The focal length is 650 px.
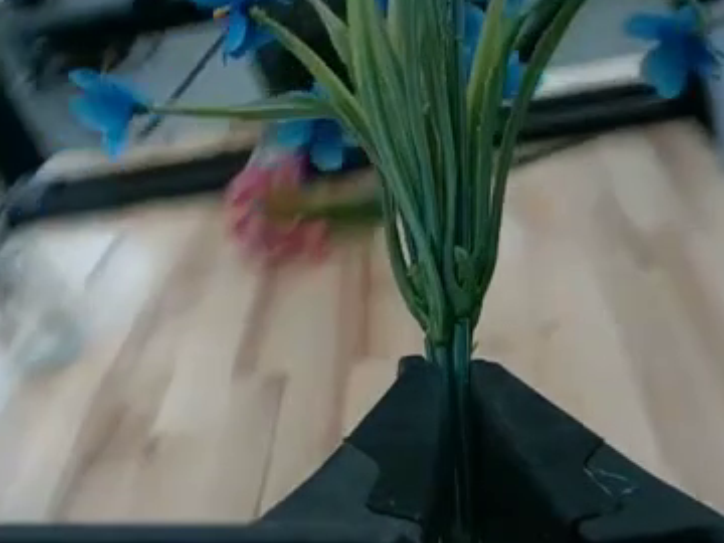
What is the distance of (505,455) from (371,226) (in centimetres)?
51.6

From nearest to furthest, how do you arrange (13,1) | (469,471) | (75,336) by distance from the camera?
(469,471), (75,336), (13,1)

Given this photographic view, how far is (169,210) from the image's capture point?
699mm

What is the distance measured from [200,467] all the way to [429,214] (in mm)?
340

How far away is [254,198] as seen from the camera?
583 mm

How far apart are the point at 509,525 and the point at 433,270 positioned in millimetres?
47

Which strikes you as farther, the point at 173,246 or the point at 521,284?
the point at 173,246

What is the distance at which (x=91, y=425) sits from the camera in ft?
1.495

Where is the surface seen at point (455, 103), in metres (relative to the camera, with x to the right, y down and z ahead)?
(0.016, -0.028, 0.108)

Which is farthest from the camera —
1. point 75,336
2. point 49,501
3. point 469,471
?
point 75,336

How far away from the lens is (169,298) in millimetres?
563

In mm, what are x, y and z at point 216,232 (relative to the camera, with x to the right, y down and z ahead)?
(-140, -38, 637)

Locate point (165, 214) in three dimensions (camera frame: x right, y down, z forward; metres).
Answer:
(-0.204, -0.060, 0.692)

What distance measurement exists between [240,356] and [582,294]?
0.250 metres

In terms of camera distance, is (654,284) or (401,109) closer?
(401,109)

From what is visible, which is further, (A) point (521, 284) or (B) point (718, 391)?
(A) point (521, 284)

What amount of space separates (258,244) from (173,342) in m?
0.118

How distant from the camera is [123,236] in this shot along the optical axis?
67.4 centimetres

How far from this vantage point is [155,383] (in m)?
0.478

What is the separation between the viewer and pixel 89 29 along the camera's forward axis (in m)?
0.984

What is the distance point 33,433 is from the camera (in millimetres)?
464

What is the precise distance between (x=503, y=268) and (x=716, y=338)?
0.160 meters

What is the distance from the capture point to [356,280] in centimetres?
52.6
